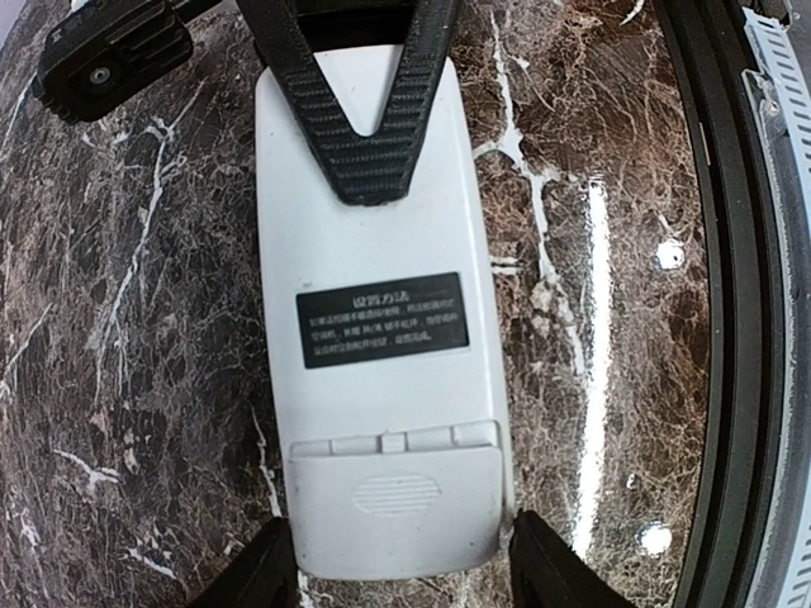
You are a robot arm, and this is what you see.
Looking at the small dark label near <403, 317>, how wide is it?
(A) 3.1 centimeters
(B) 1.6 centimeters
B
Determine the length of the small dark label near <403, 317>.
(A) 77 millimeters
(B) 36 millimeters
B
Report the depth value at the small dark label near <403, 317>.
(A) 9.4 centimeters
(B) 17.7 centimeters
A
